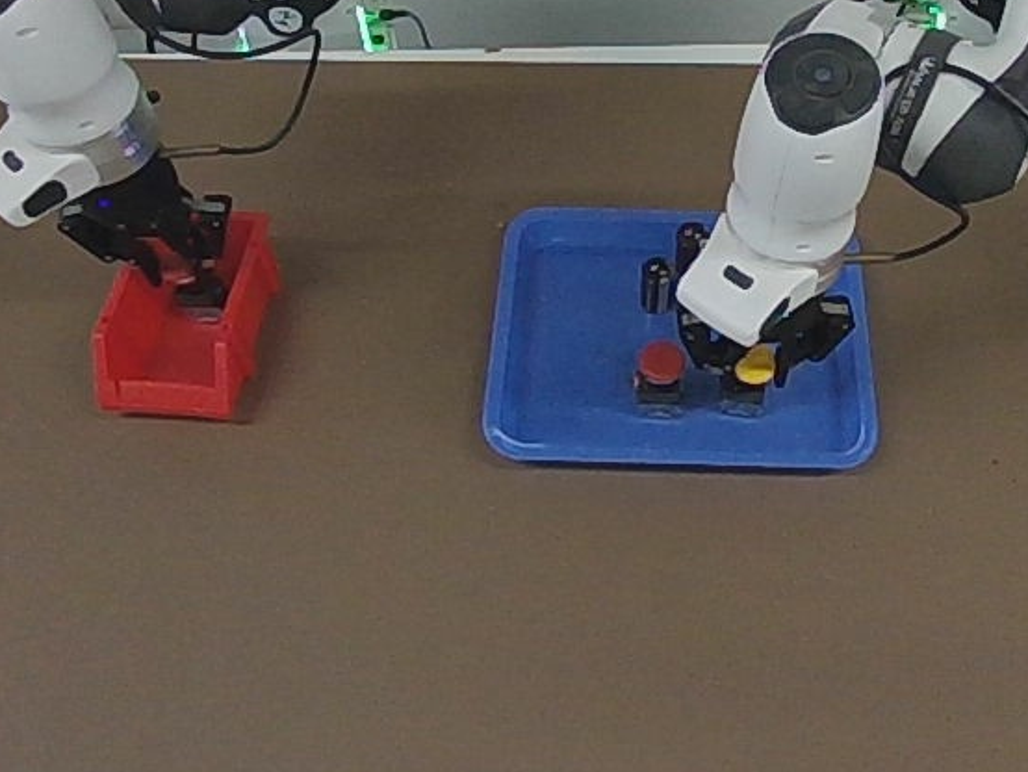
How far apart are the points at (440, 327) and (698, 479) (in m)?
0.276
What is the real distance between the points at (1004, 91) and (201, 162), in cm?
80.3
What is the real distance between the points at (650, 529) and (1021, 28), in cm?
48.0
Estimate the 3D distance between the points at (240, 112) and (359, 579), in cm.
54.1
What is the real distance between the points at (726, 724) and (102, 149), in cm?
61.3
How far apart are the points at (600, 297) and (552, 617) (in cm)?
30.3
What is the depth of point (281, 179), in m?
1.138
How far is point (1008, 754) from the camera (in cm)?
83.5
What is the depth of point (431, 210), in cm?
111.8
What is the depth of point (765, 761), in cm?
83.2
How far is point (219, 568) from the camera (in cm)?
90.6
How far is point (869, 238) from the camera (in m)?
1.102
